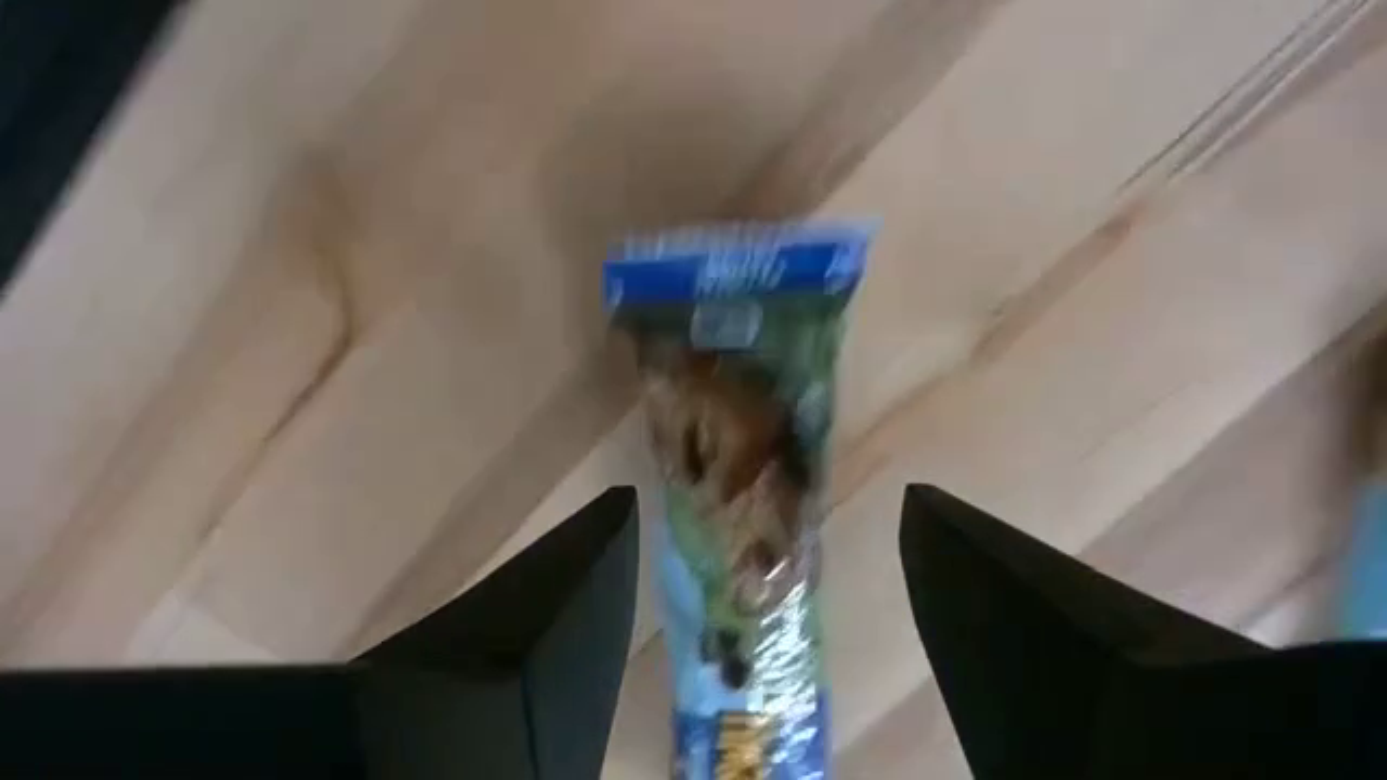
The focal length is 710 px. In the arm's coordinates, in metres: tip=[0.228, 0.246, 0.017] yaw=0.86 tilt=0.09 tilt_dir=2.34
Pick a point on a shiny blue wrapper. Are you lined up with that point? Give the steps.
Shiny blue wrapper: at (735, 391)
Spot straight below the gripper: (761, 480)
Error right in the image: about -0.004 m
Error up in the image: about 0.016 m
Image right, in the arm's axes = (cos(yaw), sin(yaw)) = (cos(0.86), sin(0.86)) = (0.652, 0.758)
Image up, in the arm's axes = (-sin(yaw), cos(yaw)) = (-0.758, 0.652)
Move = error right * image right + error up * image up = -0.004 * (0.652, 0.758) + 0.016 * (-0.758, 0.652) = (-0.015, 0.007) m
Target = tip + move = (0.228, 0.246) + (-0.015, 0.007) = (0.213, 0.253) m
Length of the move = sqrt((-0.015)^2 + 0.007^2) = 0.017 m
Lined up (within 0.02 m)? 0.017 < 0.02, so yes
